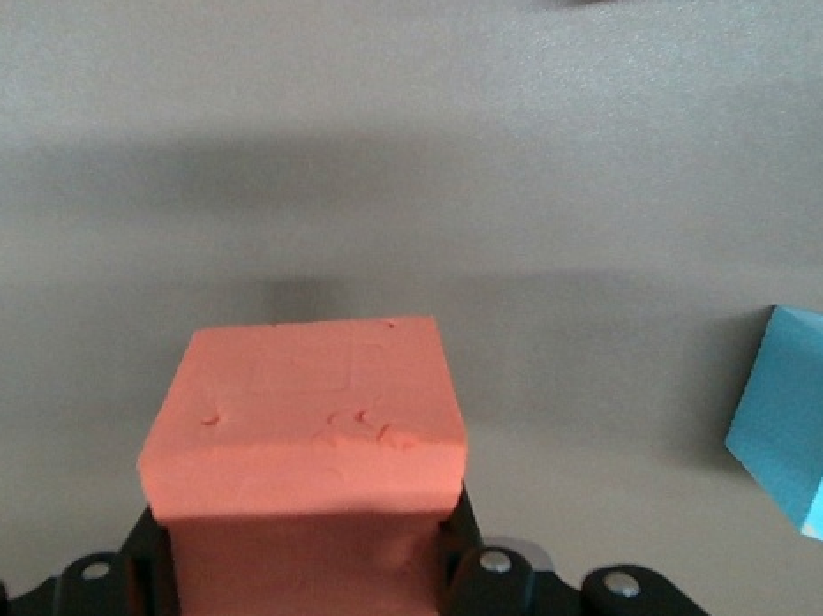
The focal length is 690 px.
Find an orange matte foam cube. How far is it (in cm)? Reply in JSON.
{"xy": [302, 463], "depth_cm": 12.5}
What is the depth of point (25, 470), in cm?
30.7
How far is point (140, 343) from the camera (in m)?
0.286
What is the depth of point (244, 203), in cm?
26.7
